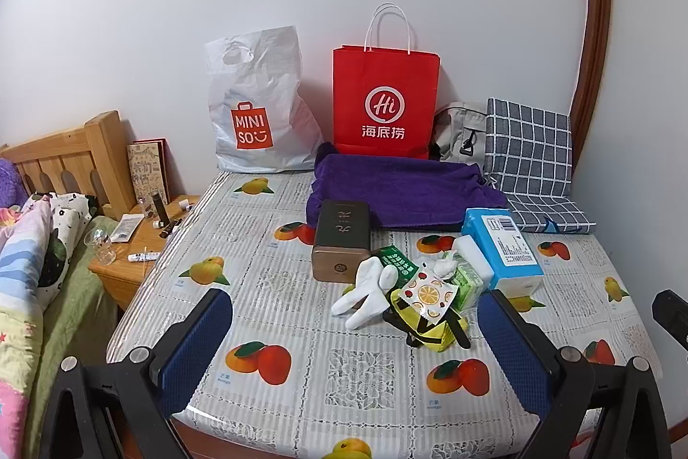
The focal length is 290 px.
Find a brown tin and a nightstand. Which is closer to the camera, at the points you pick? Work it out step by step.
Brown tin: pixel (342, 239), depth ≈ 40.5 cm
Nightstand: pixel (131, 253), depth ≈ 63.4 cm
Depths: 40.5 < 63.4
Closer to the camera: brown tin
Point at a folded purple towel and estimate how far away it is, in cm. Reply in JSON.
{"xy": [398, 186], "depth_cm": 63.4}
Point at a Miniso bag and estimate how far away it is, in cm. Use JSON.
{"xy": [259, 115], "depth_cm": 53.7}
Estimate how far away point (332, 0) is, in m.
0.574
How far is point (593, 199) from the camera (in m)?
0.659
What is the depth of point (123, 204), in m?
0.769
